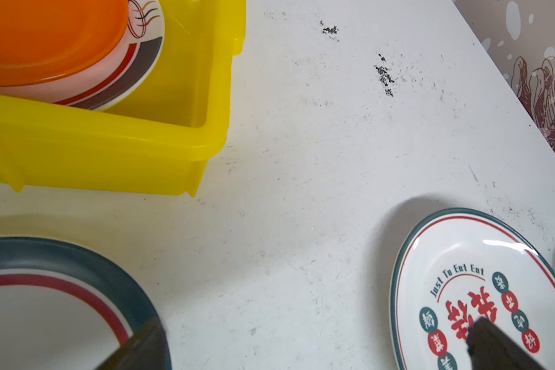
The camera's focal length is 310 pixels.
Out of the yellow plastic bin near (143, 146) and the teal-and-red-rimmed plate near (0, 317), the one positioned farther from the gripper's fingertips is the teal-and-red-rimmed plate.
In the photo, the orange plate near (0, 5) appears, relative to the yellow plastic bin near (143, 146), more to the left.
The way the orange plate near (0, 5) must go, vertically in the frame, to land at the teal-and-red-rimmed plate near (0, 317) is down.
